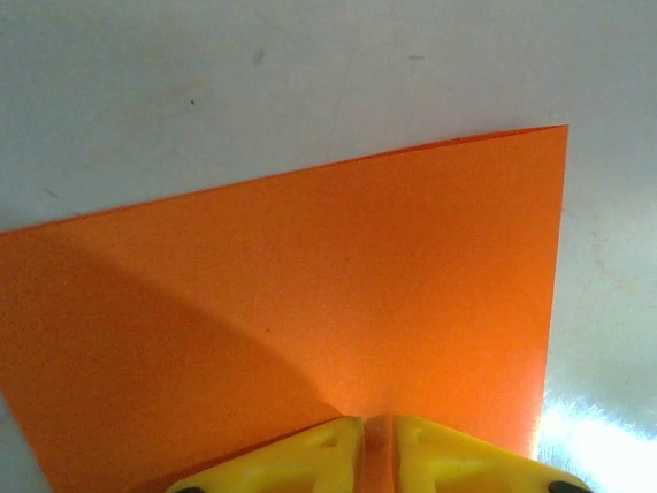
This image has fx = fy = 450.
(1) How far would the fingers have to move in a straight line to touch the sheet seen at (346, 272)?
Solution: 38 mm
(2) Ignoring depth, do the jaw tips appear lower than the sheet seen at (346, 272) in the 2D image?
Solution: yes
